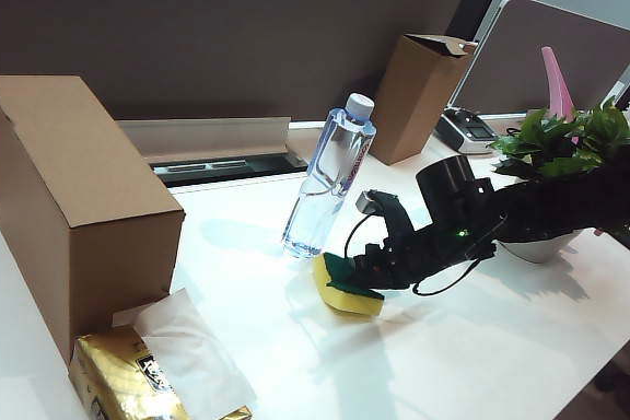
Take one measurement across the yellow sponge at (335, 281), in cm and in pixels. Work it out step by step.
Real size: about 10.5 cm
Opposite edges: (314, 260), (370, 315)
Apparent size = sqrt((370 - 314)^2 + (315 - 260)^2) = 78 px
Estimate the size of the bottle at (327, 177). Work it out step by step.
Real size: about 23.5 cm
Opposite edges: (294, 255), (363, 96)
Apparent size = sqrt((363 - 294)^2 + (255 - 96)^2) = 173 px
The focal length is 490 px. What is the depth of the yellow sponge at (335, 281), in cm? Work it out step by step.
Depth = focal length * real size / apparent size = 490 * 10.5 / 78 = 66.0 cm
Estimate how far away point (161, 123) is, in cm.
76.1
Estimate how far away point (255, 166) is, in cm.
86.7
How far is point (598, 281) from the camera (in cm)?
95.7
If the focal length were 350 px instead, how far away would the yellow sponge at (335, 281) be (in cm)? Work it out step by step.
Depth = focal length * real size / apparent size = 350 * 10.5 / 78 = 47.1 cm
